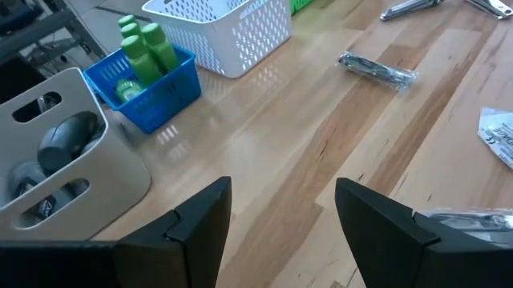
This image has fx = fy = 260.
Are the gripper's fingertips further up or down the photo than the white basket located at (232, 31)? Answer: Down
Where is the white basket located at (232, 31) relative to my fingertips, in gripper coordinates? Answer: 1.6 inches left, 3.1 inches up, 9.2 inches forward
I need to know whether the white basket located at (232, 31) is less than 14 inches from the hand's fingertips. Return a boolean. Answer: True
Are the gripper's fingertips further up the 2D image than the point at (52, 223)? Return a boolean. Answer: True
